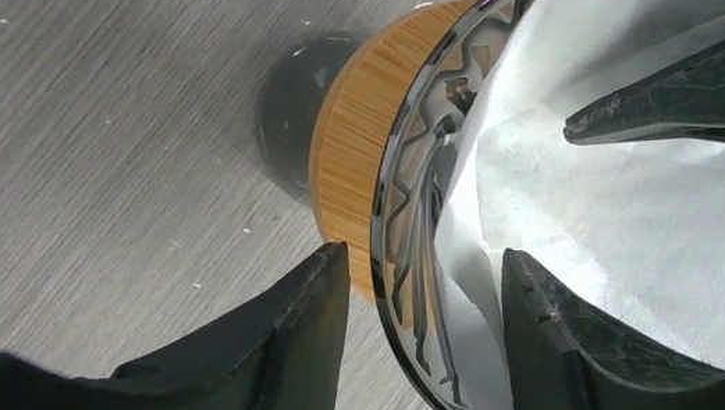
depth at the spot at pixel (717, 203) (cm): 14.2
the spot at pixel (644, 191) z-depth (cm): 14.4
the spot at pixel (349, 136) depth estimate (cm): 15.9
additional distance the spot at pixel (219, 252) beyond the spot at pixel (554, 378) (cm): 21.8
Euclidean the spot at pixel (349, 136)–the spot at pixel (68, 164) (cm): 16.6
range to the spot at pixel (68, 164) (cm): 27.2
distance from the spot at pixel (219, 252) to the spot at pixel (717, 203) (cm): 22.5
